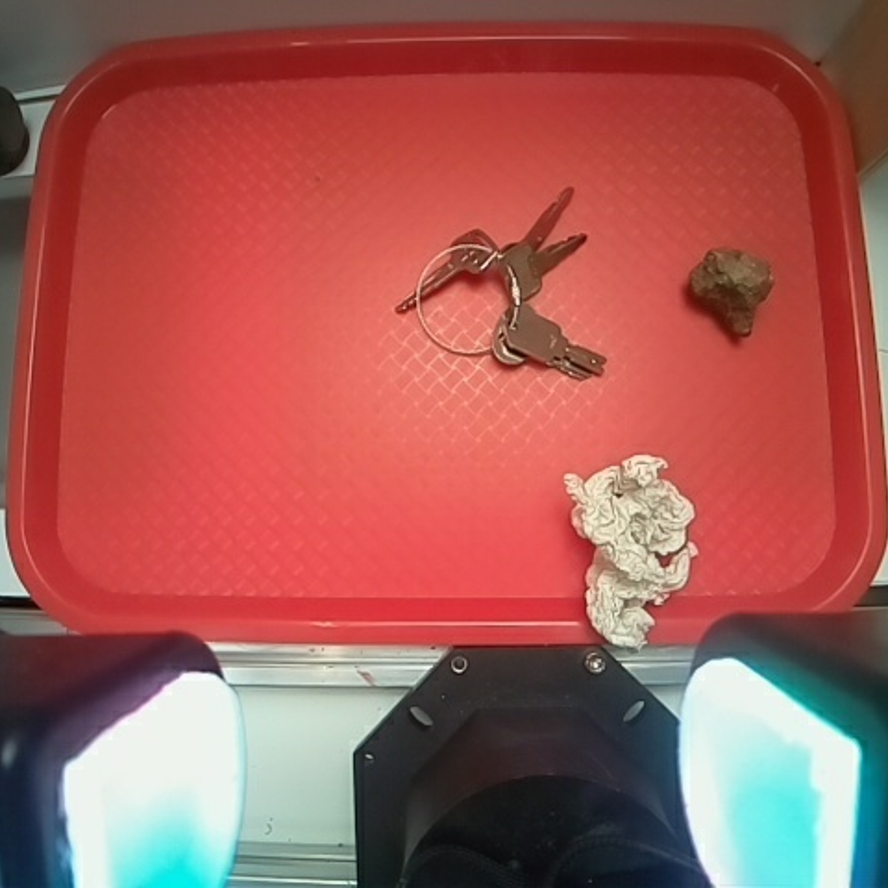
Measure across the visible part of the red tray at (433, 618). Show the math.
Physical size ≈ 41.1 cm
Edges: (19, 335), (872, 335)
Size in pixels = 872 - 19 = 853 px
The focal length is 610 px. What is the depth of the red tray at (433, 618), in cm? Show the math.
Distance from the camera = focal length * physical size / size in pixels = 610 * 41.1 / 853 = 29.4 cm
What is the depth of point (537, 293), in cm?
29.5
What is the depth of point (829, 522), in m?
0.282
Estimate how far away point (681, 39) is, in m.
0.297
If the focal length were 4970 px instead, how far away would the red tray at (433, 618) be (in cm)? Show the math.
Distance from the camera = focal length * physical size / size in pixels = 4970 * 41.1 / 853 = 239.5 cm
